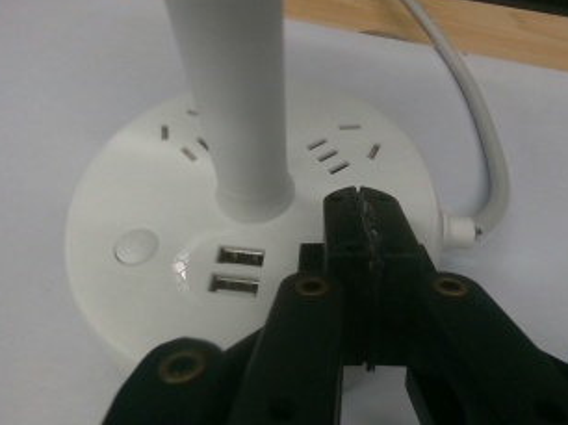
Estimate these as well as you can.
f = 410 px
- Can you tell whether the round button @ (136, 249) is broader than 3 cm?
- no
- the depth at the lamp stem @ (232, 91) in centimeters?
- From the lens, the lamp stem @ (232, 91) is about 8.5 cm away.
